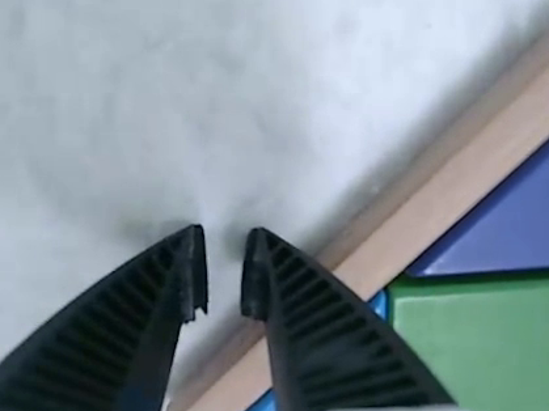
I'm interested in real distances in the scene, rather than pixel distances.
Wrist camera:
distance between the point at (523, 104) and the point at (136, 334): 8 cm
the point at (136, 334) distance from viewpoint: 9 cm
the point at (85, 85) depth from viewpoint: 11 cm
nearer to lens (the point at (16, 397) / the point at (519, 305)): The point at (16, 397)
estimated depth of the point at (4, 265): 12 cm
camera depth of the point at (523, 104): 10 cm
the point at (205, 159) observed depth: 12 cm
